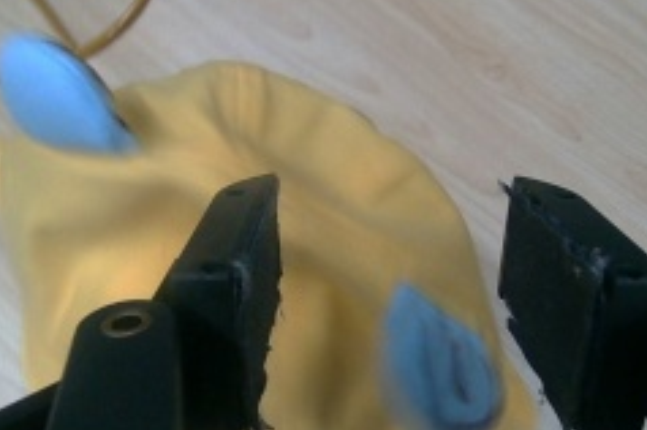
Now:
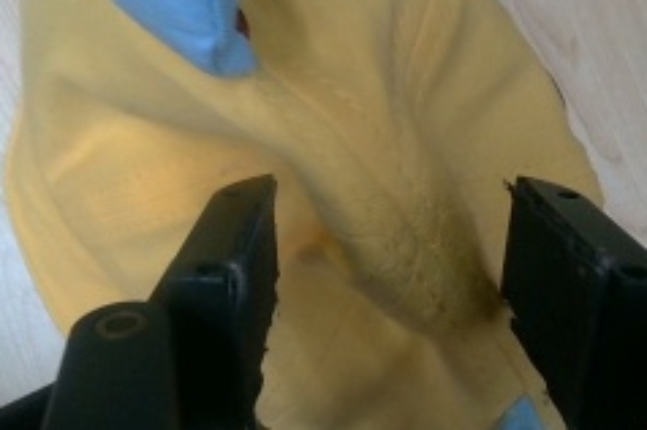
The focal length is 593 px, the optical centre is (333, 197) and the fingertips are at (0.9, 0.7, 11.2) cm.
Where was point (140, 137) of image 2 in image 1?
[103, 257]
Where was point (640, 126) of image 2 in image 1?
[504, 163]
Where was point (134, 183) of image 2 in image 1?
[111, 287]
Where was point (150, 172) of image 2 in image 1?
[120, 273]
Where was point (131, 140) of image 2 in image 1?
[98, 263]
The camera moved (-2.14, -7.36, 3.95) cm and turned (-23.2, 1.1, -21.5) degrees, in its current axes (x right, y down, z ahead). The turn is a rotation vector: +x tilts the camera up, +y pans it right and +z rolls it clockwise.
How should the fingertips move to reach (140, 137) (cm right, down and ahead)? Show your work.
In image 1: (103, 257)
Lens distortion: small
Corrected for the turn = (103, 257) rotated by (23.2, -1.1, 21.5) degrees = (113, -85)
Shift in y = -85 - 137 = -222 px
Pixels from centre = -85 - 197 = -282 px
Depth = (focal length * move down - pixels from centre * move ahead) / shift = (593 * (-7.36) - (-282) * 3.95) / (-222) = (-4364.48 - (-1113.9)) / (-222) = -3250.58 / (-222) = 14.6 cm
Right of the camera = (x - centre x) * depth / focal length = (140 - 333) * 14.6 / 593 = -4.8 cm
Down from the camera = (y - centre y) * depth / focal length = (137 - 197) * 14.6 / 593 = -1.5 cm
Offset = (right, down, depth) - fingertips = (-4.8, -1.5, 14.6) - (0.9, 0.7, 11.2) = (-5.7, -2.2, 3.4) cm
Would closing now pinch that exact spot? no
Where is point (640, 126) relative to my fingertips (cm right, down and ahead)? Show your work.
In image 1: (504, 163)
Lens distortion: small
Corrected for the turn = (504, 163) rotated by (23.2, -1.1, 21.5) degrees = (554, -18)
Shift in y = -18 - 126 = -144 px
Pixels from centre = -18 - 197 = -215 px
Depth = (focal length * move down - pixels from centre * move ahead) / shift = (593 * (-7.36) - (-215) * 3.95) / (-144) = (-4364.48 - (-849.25)) / (-144) = -3515.23 / (-144) = 24.4 cm
Right of the camera = (x - centre x) * depth / focal length = (640 - 333) * 24.4 / 593 = 12.6 cm
Down from the camera = (y - centre y) * depth / focal length = (126 - 197) * 24.4 / 593 = -2.9 cm
Offset = (right, down, depth) - fingertips = (12.6, -2.9, 24.4) - (0.9, 0.7, 11.2) = (11.7, -3.6, 13.2) cm
Would closing now pinch that exact spot? no
